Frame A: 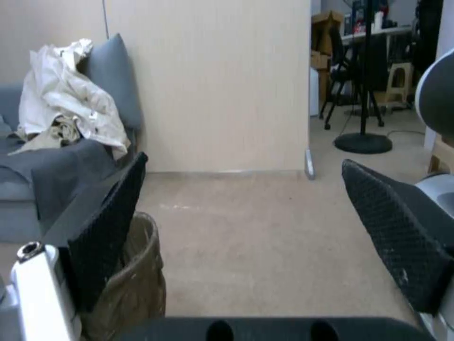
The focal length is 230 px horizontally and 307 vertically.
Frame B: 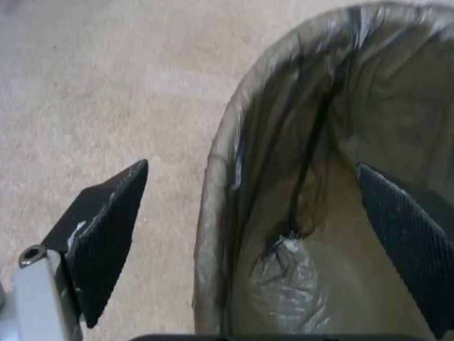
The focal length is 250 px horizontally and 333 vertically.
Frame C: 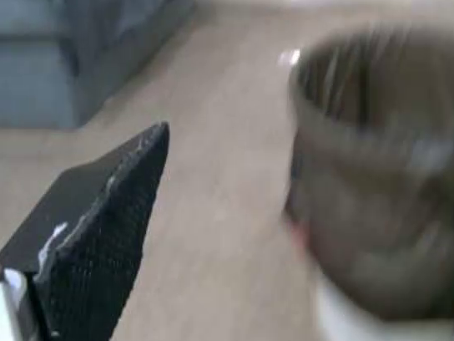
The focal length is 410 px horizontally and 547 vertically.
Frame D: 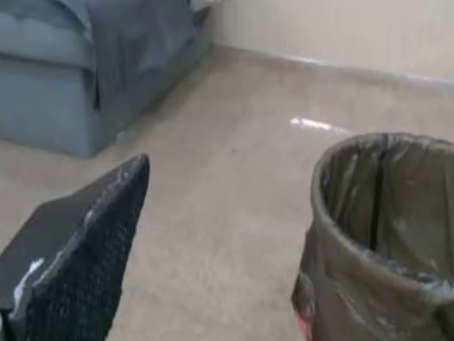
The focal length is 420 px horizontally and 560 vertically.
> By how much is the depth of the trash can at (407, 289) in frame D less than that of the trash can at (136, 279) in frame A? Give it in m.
0.11 m
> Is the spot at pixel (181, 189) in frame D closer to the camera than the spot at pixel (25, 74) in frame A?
yes
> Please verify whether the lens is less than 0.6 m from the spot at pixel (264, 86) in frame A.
no
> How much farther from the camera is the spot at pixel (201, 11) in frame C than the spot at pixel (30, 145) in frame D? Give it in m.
0.44 m
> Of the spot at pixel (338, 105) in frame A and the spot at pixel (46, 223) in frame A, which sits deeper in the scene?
the spot at pixel (338, 105) in frame A
